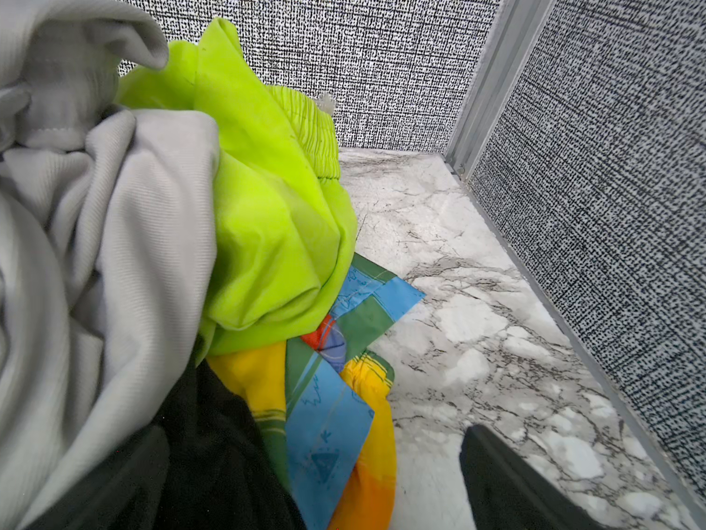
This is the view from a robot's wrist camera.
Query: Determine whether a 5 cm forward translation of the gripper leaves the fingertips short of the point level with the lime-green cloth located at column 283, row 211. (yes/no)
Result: yes
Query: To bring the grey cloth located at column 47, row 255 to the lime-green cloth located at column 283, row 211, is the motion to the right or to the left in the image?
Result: right
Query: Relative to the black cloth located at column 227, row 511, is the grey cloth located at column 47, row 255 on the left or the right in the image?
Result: left
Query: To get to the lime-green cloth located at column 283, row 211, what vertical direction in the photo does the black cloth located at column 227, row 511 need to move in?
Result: up
